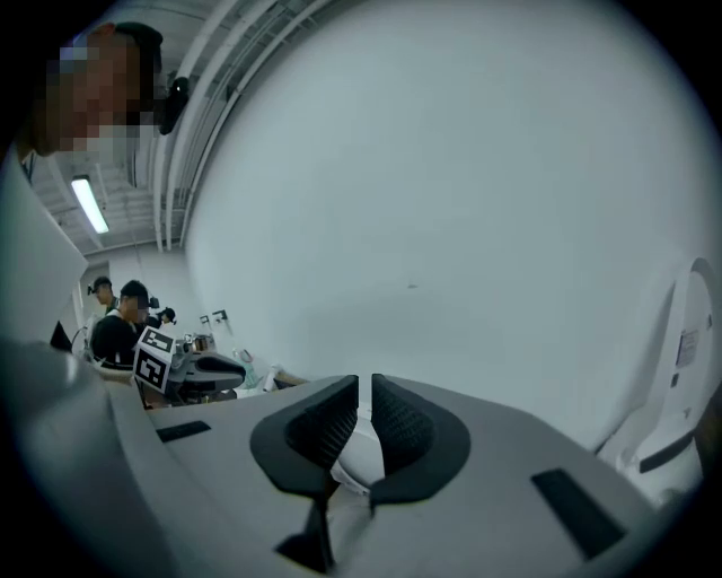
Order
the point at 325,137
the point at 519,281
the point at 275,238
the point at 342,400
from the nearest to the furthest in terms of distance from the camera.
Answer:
the point at 342,400 → the point at 519,281 → the point at 325,137 → the point at 275,238

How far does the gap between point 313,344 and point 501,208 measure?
80.8cm

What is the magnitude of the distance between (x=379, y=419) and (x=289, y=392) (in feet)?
0.19

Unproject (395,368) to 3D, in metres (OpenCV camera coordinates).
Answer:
(0.108, 0.263, 0.533)

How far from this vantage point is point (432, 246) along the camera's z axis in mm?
402

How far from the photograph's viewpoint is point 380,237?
465mm

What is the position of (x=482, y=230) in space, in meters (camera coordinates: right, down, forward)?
(0.274, -0.135, 0.335)

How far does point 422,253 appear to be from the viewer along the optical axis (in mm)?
418

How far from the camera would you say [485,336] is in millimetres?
376

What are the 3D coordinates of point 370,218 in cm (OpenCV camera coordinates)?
(2.2, -20.3, 46.7)

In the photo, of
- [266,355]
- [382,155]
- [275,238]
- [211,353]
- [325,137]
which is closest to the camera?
[211,353]

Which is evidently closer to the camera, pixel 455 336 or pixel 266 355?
pixel 455 336

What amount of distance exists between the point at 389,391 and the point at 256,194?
102.8cm

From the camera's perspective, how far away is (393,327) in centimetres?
50.6

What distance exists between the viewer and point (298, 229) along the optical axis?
625 mm

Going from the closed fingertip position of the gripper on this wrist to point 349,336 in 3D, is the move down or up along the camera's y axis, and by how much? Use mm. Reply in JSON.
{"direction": "down", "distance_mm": 119}

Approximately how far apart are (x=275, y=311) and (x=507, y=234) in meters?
0.97

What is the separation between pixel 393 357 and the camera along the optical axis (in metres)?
0.53

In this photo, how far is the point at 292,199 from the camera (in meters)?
0.61

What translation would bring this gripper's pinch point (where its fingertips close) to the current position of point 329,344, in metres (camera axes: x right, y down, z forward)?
(-0.126, 0.172, 0.563)

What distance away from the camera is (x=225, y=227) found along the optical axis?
40.84 inches

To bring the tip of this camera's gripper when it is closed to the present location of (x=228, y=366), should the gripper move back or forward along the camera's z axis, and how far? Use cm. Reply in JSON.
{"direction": "forward", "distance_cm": 16.1}

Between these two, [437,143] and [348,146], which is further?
[348,146]

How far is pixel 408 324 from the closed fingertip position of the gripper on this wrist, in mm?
399

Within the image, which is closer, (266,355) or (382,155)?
(382,155)

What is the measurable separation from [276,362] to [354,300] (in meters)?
0.81

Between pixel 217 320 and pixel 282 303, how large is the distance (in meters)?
1.24
